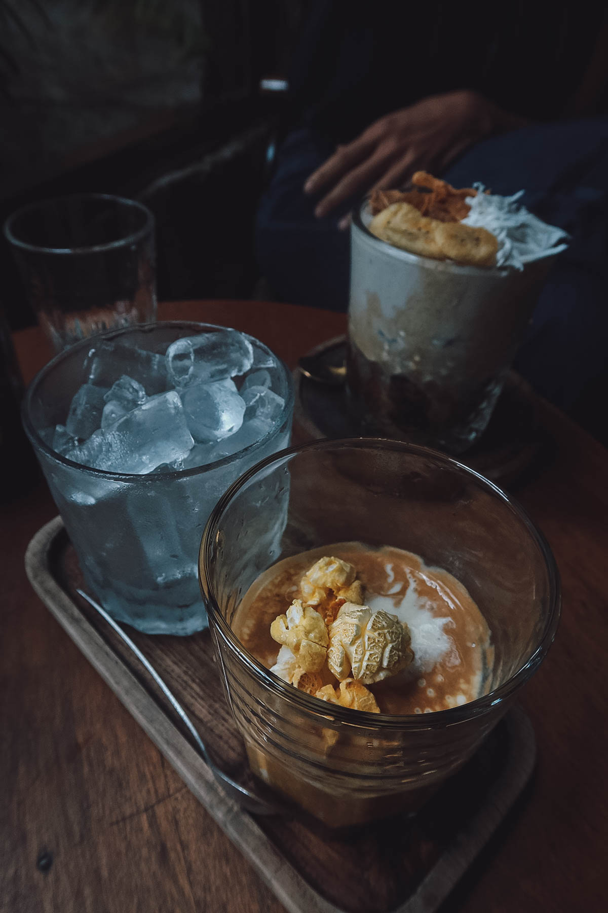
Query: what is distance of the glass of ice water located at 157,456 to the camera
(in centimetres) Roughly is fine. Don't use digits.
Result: twenty-three centimetres
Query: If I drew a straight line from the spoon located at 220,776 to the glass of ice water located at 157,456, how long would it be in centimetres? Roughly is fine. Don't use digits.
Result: ten centimetres
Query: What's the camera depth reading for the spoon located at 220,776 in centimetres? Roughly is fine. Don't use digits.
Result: twenty-three centimetres
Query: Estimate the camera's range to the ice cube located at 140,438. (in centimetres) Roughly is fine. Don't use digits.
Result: twenty-three centimetres
